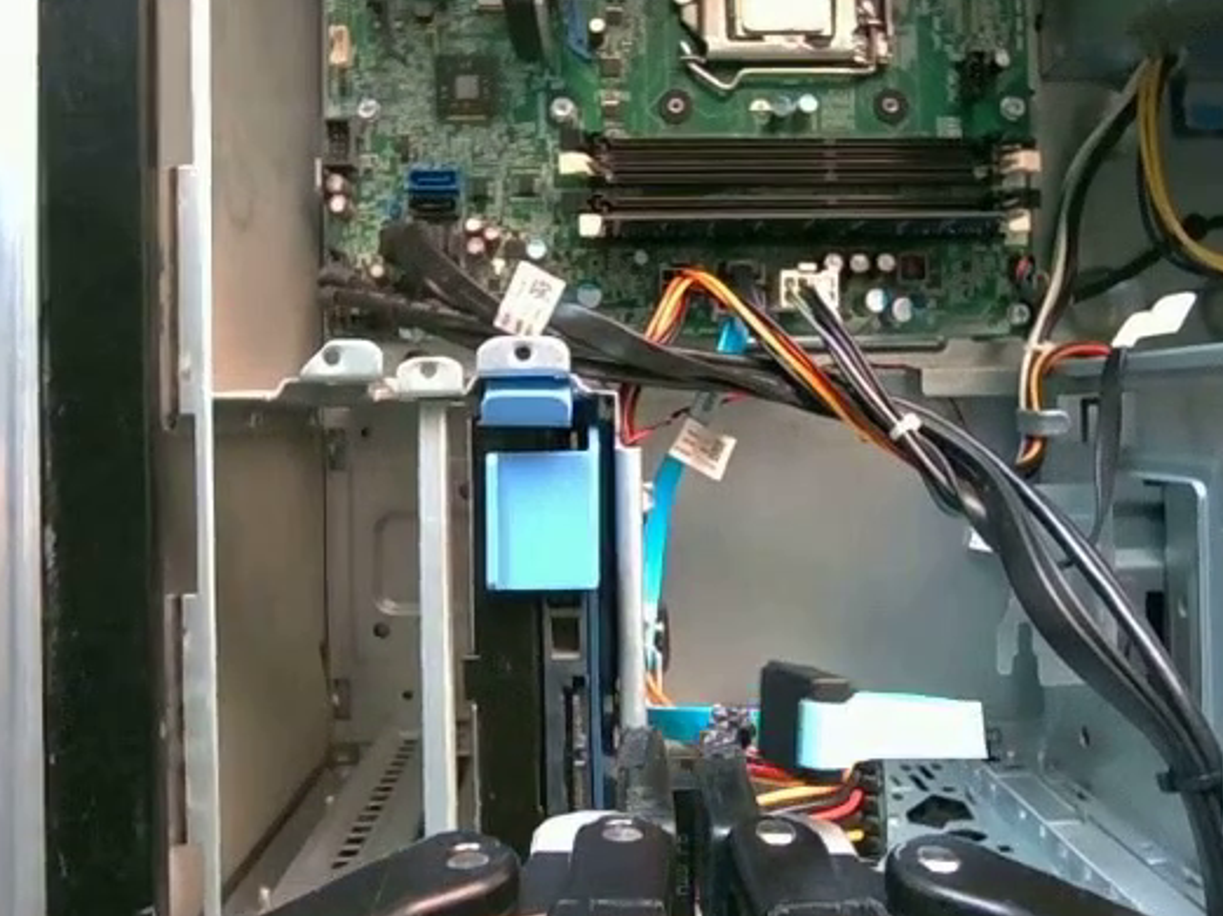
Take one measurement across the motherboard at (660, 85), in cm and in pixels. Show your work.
Real span ≈ 24.3 cm
Endpoints: (327, 85), (1029, 85)
Span in pixels = 1029 - 327 = 702 px
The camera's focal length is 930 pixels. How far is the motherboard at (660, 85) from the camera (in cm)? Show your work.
Depth = focal length × real span / span in pixels = 930 × 24.3 / 702 = 32.2 cm
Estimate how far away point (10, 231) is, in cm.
32.5
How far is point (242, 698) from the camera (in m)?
0.234
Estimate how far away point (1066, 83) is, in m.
0.334
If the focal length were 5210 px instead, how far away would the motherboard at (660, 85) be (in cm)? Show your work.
Depth = focal length × real span / span in pixels = 5210 × 24.3 / 702 = 180.3 cm
